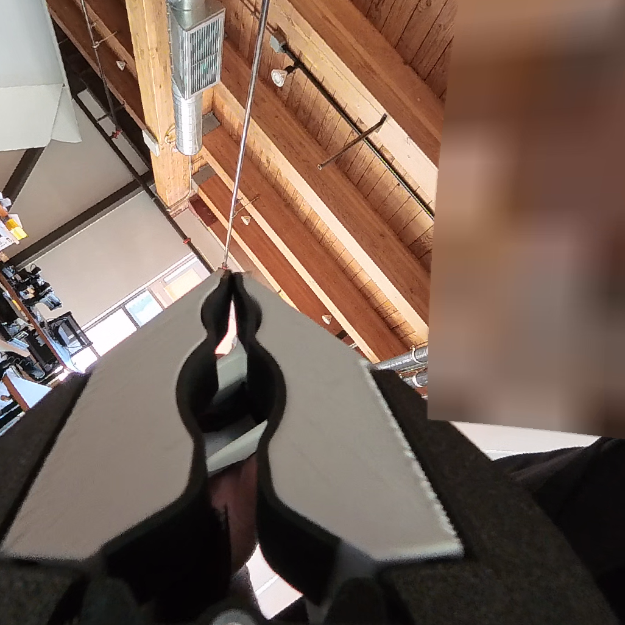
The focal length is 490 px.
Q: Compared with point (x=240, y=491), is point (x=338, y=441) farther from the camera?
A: No.
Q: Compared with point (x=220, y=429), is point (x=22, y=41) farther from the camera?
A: Yes.
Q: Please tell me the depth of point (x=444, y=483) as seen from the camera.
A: 8 centimetres.
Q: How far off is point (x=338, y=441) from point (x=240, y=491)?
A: 21 centimetres.
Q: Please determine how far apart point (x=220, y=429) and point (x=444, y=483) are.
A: 20 centimetres.
